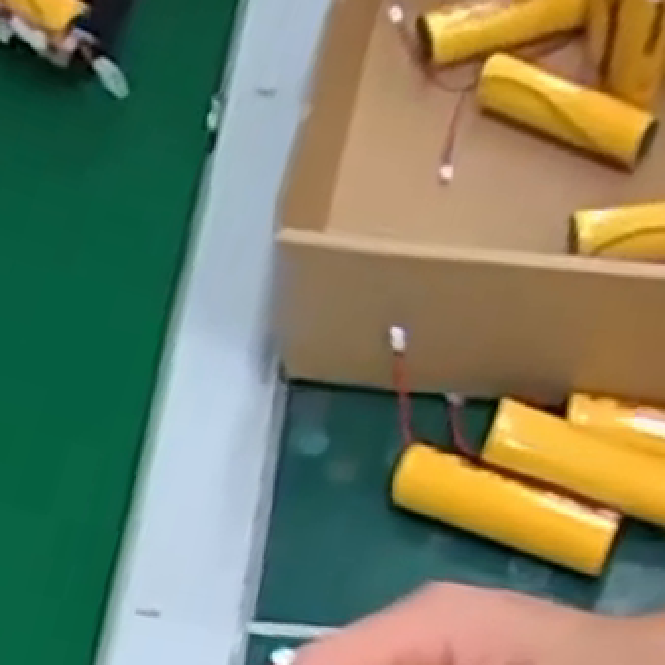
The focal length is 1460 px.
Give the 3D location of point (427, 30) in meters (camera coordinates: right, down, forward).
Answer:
(0.039, -0.122, 0.611)

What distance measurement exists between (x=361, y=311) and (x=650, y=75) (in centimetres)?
18.3

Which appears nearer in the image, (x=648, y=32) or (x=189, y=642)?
(x=189, y=642)

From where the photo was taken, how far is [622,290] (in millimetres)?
461

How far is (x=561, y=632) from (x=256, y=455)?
0.15m

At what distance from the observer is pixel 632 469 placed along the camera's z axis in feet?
1.56

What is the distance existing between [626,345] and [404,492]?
0.09m

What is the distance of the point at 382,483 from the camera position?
489 mm

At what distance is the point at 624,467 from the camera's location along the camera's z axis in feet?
1.55

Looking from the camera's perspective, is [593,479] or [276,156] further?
[276,156]

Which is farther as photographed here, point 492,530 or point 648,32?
point 648,32

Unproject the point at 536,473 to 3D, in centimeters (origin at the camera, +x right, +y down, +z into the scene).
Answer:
(6.6, 4.5, 46.9)

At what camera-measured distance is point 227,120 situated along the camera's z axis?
627 millimetres

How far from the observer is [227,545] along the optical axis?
1.566ft

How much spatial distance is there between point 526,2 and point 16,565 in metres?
0.48

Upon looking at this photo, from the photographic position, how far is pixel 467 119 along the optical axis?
0.60 metres

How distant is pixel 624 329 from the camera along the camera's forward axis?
0.47 meters

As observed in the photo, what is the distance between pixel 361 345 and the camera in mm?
502

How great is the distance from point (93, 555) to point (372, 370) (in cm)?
45.0

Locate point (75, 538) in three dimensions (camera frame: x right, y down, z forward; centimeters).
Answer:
(-16.1, 12.8, 90.6)

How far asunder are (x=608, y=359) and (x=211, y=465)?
0.14 metres
